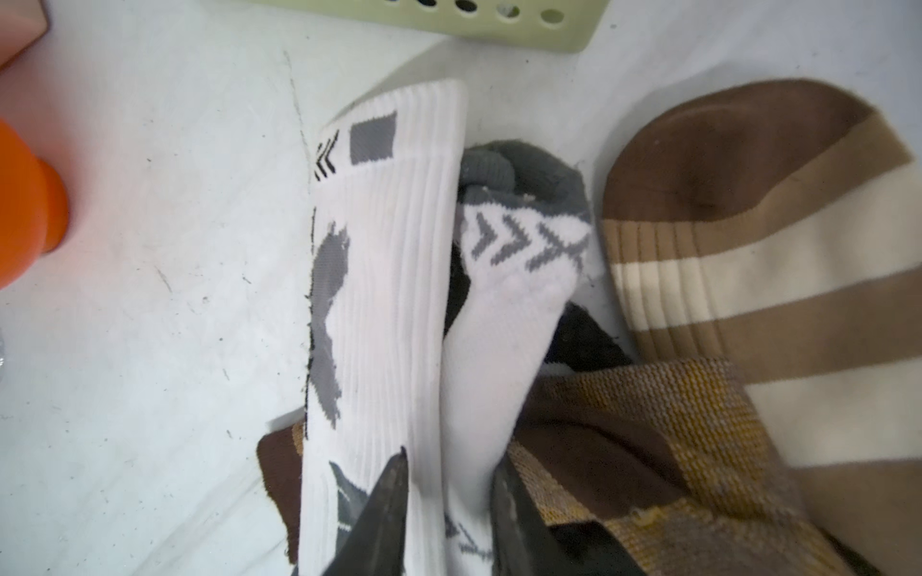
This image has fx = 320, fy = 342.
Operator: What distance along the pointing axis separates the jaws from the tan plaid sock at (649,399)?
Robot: 1.1 centimeters
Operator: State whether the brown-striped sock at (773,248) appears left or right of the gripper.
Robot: right
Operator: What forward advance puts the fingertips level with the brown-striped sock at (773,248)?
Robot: 2.9 centimeters
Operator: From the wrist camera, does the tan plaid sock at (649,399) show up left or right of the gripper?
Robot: right
